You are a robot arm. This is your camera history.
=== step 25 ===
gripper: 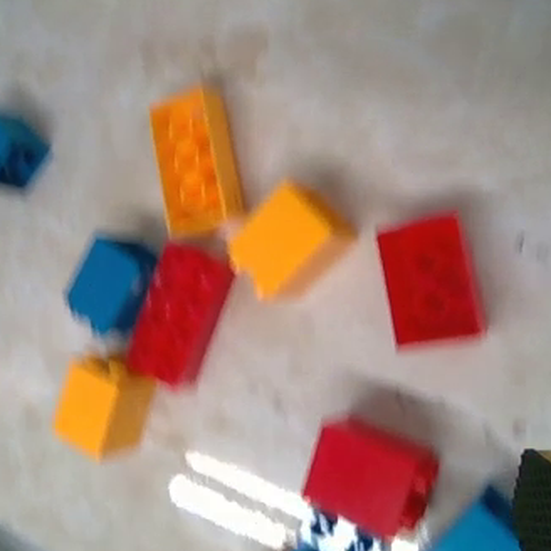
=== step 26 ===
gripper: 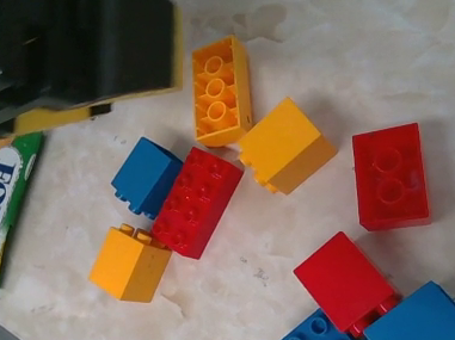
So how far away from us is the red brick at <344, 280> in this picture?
Roughly 22.2 centimetres.
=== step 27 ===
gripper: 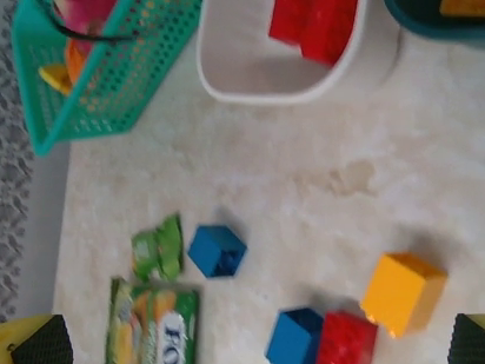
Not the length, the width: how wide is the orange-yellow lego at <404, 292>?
Roughly 4.1 centimetres.
